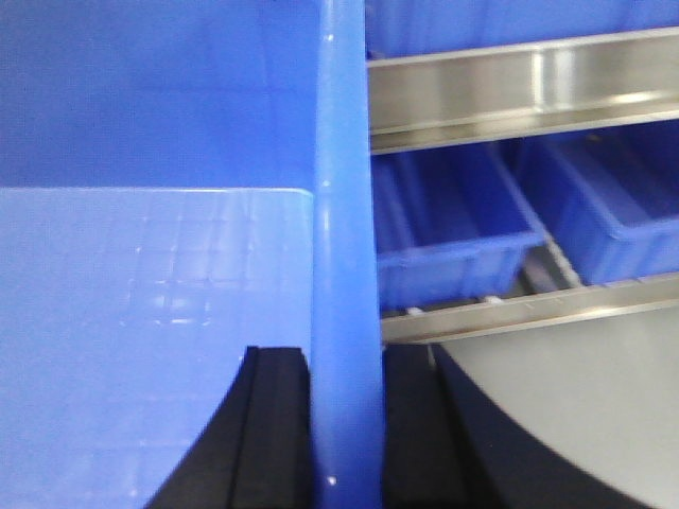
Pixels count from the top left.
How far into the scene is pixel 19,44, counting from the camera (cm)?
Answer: 23.6 cm from the camera.
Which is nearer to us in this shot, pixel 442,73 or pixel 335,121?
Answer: Looks like pixel 335,121.
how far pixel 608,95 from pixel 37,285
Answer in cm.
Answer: Close to 52.6 cm.
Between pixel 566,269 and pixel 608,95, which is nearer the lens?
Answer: Pixel 608,95 sits closer.
